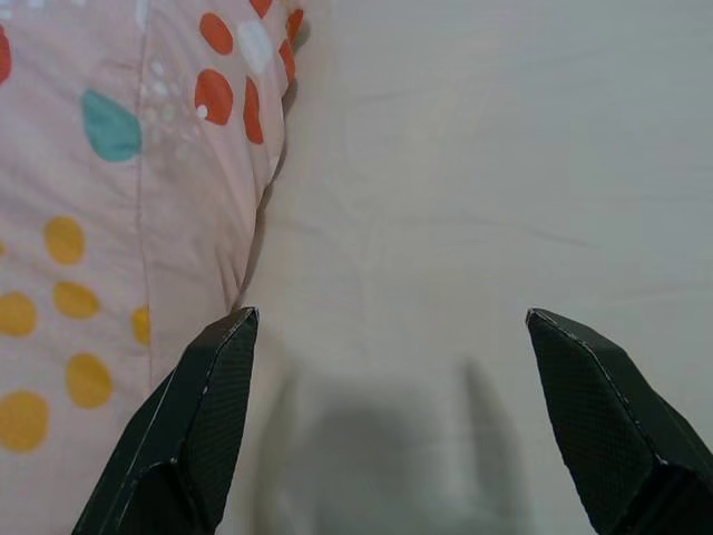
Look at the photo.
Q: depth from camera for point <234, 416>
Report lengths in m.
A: 0.09 m.
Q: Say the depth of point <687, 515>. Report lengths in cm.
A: 7 cm.
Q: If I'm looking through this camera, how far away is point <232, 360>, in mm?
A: 91 mm.
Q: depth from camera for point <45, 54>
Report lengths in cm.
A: 19 cm.
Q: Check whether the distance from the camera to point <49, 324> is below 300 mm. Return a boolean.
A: True
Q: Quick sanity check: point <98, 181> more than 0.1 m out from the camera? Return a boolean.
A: True
